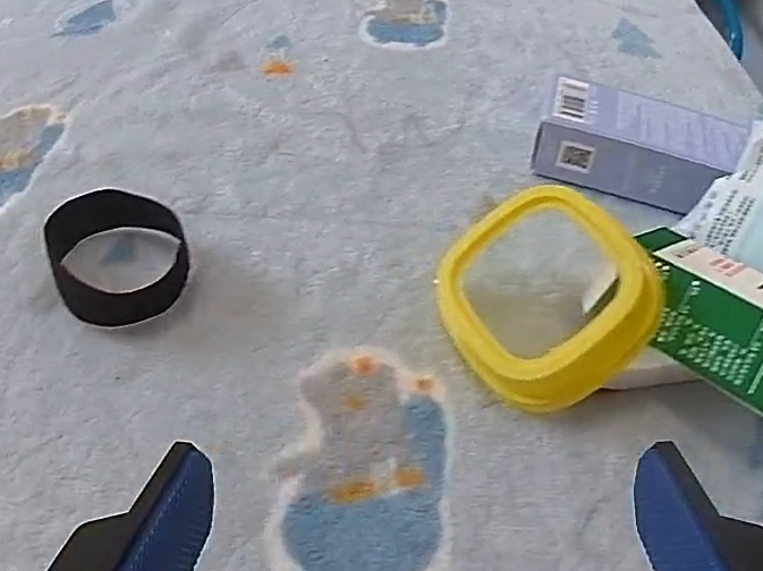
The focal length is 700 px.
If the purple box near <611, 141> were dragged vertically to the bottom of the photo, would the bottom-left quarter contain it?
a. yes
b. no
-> b
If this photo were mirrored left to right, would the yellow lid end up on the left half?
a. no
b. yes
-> b
